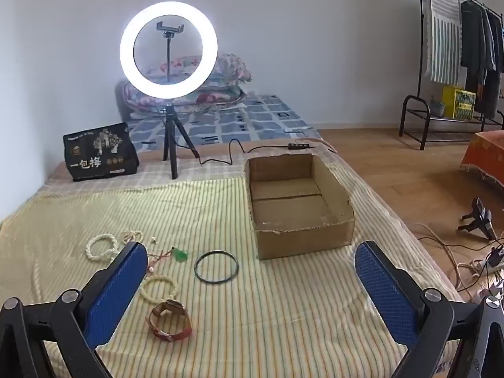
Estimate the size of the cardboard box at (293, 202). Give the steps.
Real span ≈ 18.9 cm
Endpoints: (249, 210), (347, 194)
Span in pixels = sqrt((347 - 249)^2 + (210 - 194)^2) = 99 px
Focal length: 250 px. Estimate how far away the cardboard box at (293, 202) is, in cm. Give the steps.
Depth = focal length * real span / span in pixels = 250 * 18.9 / 99 = 47.7 cm
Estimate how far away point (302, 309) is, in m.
0.28
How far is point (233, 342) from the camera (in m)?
0.25
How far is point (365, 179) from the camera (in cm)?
121.3
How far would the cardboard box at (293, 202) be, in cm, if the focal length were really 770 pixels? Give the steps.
Depth = focal length * real span / span in pixels = 770 * 18.9 / 99 = 147.0 cm
